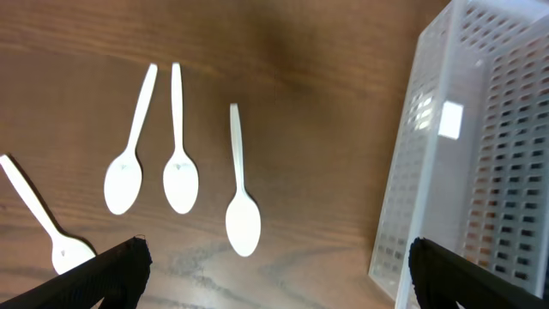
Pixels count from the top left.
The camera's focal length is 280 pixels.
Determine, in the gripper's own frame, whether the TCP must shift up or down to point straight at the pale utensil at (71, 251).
down
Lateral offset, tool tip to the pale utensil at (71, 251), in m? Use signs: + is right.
-0.213
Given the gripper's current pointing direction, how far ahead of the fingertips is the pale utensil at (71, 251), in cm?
14.1
